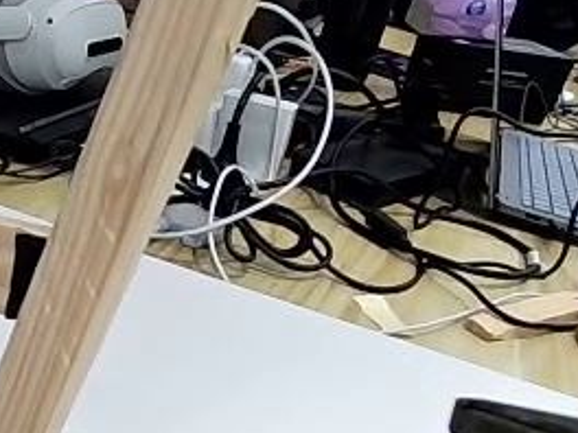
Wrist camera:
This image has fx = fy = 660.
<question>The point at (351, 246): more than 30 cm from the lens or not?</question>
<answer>yes</answer>
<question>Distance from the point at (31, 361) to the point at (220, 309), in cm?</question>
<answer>26.5 cm</answer>
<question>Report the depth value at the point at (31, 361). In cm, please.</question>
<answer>14.8 cm</answer>
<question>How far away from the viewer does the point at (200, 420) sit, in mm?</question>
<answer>310 mm</answer>
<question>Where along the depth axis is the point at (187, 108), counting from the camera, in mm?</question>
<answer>142 mm</answer>
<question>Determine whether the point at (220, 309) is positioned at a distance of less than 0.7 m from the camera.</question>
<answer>yes</answer>
